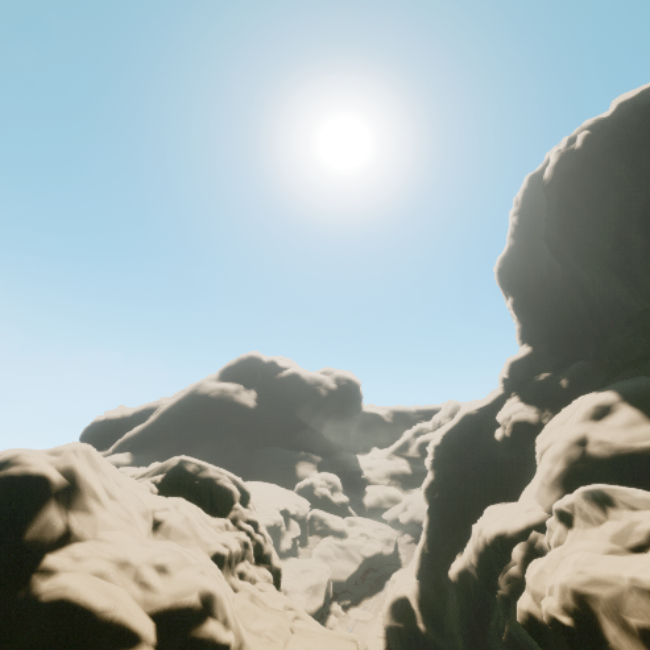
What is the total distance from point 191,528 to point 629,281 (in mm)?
36003

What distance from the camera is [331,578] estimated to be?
47.7 m

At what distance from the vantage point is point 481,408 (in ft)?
124

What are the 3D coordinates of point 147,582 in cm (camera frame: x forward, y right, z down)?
(879, -343, 502)

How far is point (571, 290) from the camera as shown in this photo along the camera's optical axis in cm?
3581

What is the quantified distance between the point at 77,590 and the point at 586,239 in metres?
38.5

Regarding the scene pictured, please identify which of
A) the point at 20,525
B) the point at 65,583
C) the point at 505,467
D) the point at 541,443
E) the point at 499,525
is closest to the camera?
the point at 65,583

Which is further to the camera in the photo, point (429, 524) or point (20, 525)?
point (429, 524)

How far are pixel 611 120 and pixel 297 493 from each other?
61165 millimetres

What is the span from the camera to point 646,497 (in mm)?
13189

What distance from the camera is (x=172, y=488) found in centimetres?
1581

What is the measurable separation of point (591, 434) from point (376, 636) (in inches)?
1111

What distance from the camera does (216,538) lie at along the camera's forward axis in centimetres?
1329

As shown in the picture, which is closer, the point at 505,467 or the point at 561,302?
the point at 505,467

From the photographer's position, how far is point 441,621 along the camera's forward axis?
108ft

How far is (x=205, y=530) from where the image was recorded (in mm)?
13337

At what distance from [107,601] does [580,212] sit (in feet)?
125

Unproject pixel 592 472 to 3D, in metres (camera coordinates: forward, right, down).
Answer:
(21.96, 14.51, 7.96)

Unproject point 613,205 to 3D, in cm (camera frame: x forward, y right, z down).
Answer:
(3168, 2324, -963)

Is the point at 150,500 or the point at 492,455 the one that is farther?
the point at 492,455

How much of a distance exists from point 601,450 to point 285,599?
1801 cm

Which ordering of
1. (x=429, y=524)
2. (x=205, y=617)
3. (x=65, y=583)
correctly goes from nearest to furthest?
(x=65, y=583) < (x=205, y=617) < (x=429, y=524)

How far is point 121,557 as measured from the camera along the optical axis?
887cm
